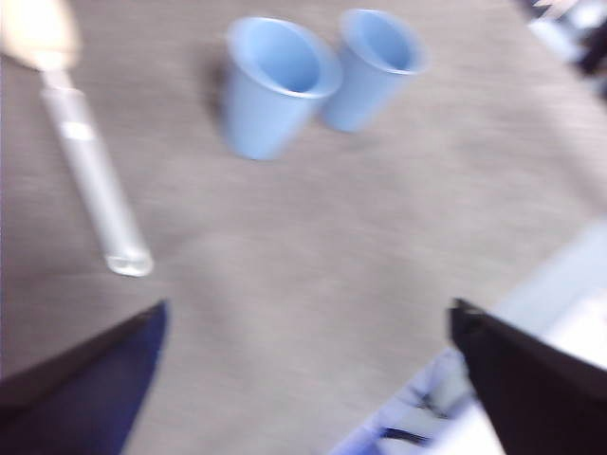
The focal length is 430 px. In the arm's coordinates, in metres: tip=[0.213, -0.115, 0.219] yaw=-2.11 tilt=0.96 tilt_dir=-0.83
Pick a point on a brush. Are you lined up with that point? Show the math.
Brush: at (90, 171)
Spot straight below the gripper: (198, 413)
Offset right in the image: about -0.109 m
Offset up in the image: about 0.172 m
Image right, in the arm's axes = (cos(yaw), sin(yaw)) = (cos(-2.11), sin(-2.11)) = (-0.513, -0.858)
Image up, in the arm's axes = (-sin(yaw), cos(yaw)) = (0.858, -0.513)
Move = offset right * image right + offset up * image up = -0.109 * (-0.513, -0.858) + 0.172 * (0.858, -0.513) = (0.203, 0.005) m
New position = tip + move = (0.213, -0.115) + (0.203, 0.005) = (0.416, -0.110) m
Distance to move = sqrt(0.203^2 + 0.005^2) = 0.203 m
Lined up (within 0.02 m)? 0.203 >= 0.02, so no
